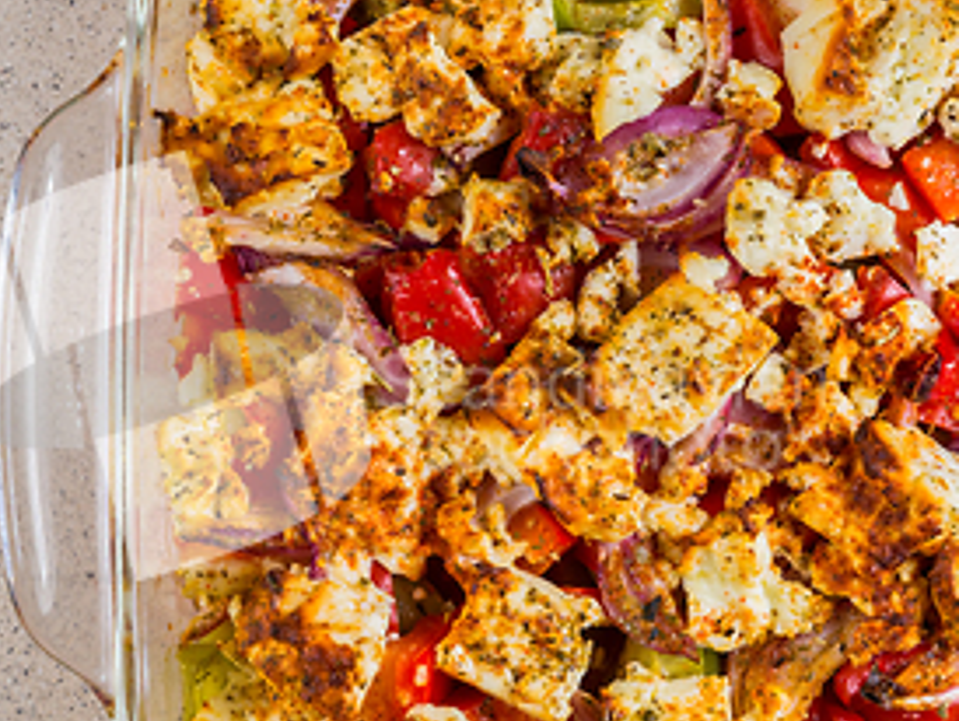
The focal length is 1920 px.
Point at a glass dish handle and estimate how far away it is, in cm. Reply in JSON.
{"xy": [61, 379], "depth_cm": 38.3}
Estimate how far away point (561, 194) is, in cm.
34.5
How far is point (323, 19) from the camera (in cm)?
34.9
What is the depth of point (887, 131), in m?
0.346
